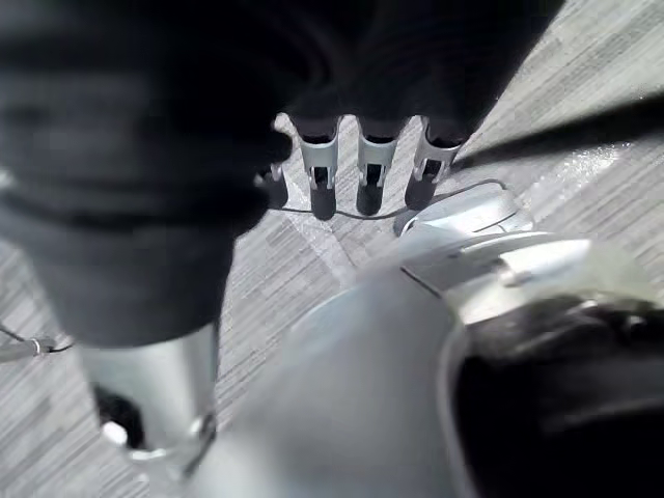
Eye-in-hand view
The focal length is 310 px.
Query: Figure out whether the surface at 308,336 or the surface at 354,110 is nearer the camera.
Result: the surface at 354,110
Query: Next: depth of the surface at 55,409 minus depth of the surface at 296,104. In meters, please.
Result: approximately 0.725 meters
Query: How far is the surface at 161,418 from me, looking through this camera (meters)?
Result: approximately 0.069 meters
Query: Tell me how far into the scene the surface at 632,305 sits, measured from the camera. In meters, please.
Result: approximately 0.094 meters
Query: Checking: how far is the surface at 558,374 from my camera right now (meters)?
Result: approximately 0.083 meters
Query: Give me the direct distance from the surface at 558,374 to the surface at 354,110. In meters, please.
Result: approximately 0.088 meters
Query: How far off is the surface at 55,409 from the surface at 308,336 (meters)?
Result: approximately 1.005 meters
